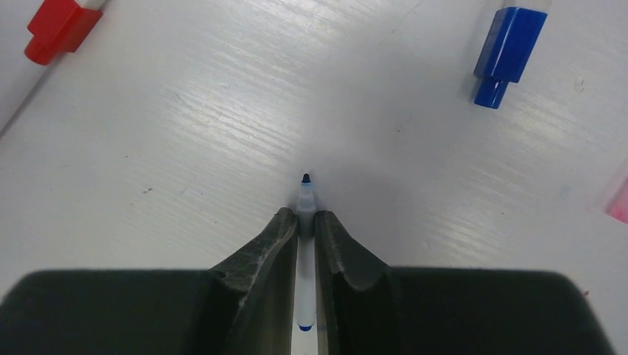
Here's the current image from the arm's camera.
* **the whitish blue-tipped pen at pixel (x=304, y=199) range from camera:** 14.5 centimeters
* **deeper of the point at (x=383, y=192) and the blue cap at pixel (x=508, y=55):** the point at (x=383, y=192)
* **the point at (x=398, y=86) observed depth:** 12.6 centimeters
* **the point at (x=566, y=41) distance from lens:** 11.5 centimeters
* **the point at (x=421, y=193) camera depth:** 14.1 centimeters
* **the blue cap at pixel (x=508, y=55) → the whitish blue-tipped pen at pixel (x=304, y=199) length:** 9.5 centimeters
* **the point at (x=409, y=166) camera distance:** 13.7 centimeters
